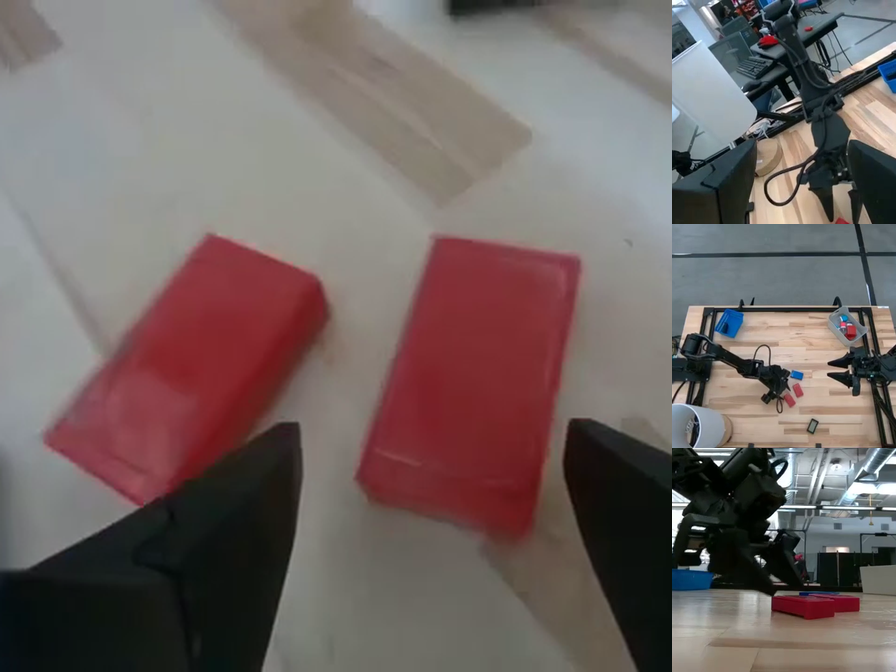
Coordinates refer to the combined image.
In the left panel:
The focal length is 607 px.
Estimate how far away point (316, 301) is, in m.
0.14
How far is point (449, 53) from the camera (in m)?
0.20
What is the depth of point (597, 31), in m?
0.20
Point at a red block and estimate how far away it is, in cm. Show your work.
Pixel: (471, 380)
Edges: (391, 365), (556, 402)
Apparent size = sqrt((556 - 391)**2 + (402 - 365)**2) = 169 px
Physical size ~ 3.4 cm
Distance = focal length * physical size / apparent size = 607 * 3.4 / 169 = 12.2 cm
